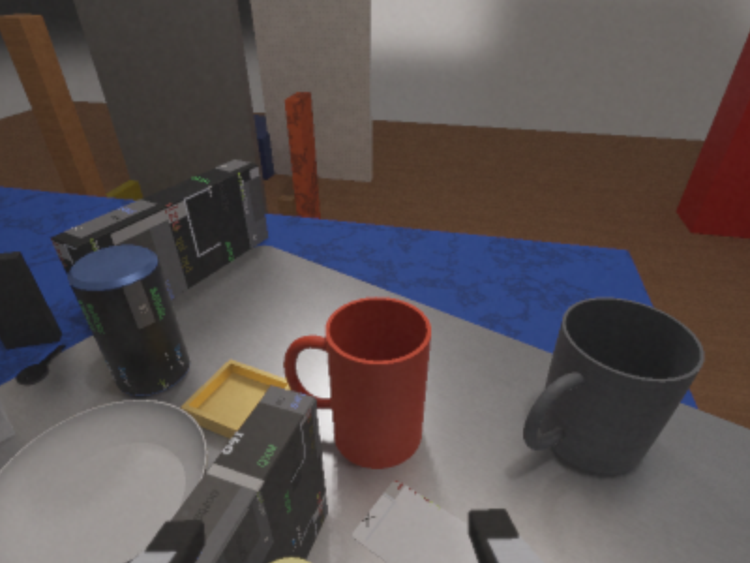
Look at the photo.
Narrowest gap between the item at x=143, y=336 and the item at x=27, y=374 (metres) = 0.067
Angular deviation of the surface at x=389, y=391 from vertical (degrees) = 0
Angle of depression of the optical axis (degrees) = 33
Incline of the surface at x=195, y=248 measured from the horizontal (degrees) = 90
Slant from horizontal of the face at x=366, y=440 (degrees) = 90
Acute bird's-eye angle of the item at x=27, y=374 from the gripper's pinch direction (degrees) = 78
